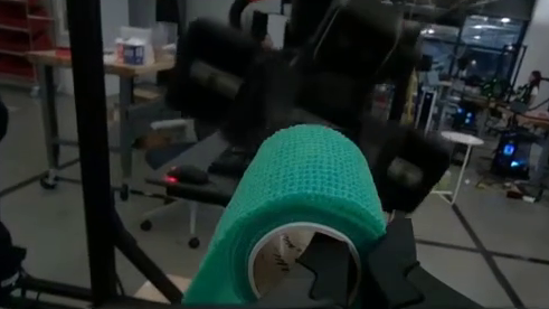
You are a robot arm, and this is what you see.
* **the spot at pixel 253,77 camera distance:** 22 centimeters
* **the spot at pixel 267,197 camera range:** 9 centimeters
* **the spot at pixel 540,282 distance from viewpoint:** 226 centimeters
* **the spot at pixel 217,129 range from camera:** 25 centimeters
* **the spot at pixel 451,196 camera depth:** 353 centimeters
